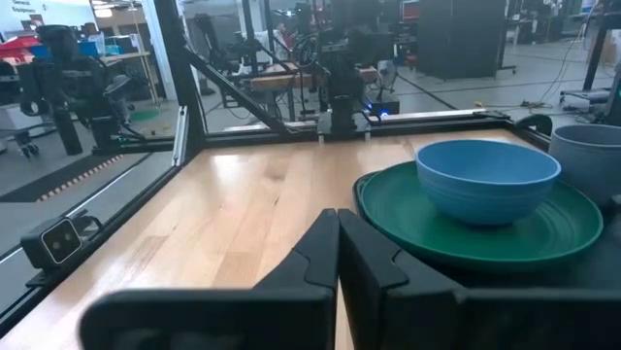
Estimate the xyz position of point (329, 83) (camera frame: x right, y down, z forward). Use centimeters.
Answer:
(4.1, -20.0, 69.1)

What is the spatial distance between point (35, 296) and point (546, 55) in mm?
6946

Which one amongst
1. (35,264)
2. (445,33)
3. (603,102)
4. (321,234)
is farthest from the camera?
(445,33)

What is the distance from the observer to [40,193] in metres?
2.78

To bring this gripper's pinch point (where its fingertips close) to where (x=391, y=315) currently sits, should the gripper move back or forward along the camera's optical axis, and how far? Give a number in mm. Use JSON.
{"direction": "back", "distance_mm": 52}

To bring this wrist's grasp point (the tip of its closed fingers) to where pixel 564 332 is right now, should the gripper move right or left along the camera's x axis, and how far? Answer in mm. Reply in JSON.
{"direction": "right", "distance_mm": 18}

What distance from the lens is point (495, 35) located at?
14.718 ft

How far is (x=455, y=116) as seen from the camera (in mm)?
779

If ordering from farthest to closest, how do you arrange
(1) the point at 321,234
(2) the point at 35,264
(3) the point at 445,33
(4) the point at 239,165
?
(3) the point at 445,33 → (4) the point at 239,165 → (2) the point at 35,264 → (1) the point at 321,234

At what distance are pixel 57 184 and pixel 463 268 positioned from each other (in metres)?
3.68

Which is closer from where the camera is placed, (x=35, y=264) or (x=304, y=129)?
(x=35, y=264)

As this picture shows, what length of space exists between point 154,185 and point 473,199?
0.53 meters

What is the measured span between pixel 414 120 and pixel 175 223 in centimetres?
58.8

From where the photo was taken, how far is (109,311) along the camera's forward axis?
0.113ft

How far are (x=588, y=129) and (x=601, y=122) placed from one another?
11.257 feet

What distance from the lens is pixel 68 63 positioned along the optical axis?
0.75 m

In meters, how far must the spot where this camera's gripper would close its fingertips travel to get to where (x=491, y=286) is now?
0.26

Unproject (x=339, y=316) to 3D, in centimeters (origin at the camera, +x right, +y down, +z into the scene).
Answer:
(2.4, 11.9, 26.6)

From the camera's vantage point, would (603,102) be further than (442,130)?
Yes

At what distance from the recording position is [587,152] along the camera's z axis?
359mm

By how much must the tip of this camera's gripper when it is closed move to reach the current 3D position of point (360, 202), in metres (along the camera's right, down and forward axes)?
(0.051, 0.016, 0.284)

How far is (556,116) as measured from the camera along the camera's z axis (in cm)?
324.9

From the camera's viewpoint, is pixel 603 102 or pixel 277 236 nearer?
pixel 277 236

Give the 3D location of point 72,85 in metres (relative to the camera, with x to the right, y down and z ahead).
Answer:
(-0.565, -0.212, 0.742)

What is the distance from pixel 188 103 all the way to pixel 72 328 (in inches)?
21.13

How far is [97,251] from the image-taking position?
0.41 meters

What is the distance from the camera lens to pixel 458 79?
4805 millimetres
